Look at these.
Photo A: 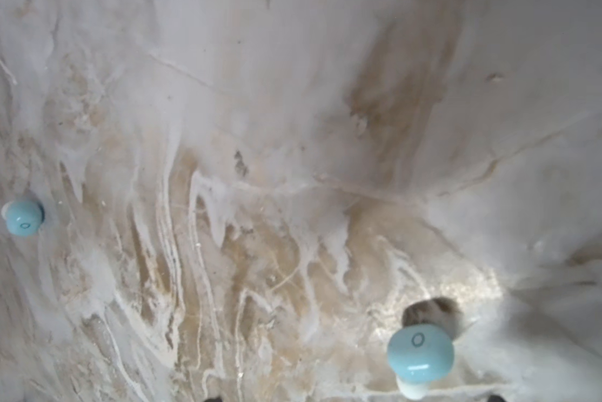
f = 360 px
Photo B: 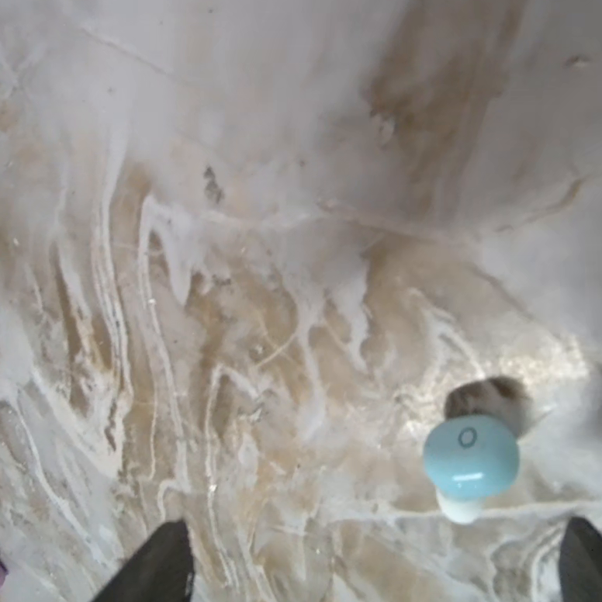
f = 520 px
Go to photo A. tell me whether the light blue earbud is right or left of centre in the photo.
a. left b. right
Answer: b
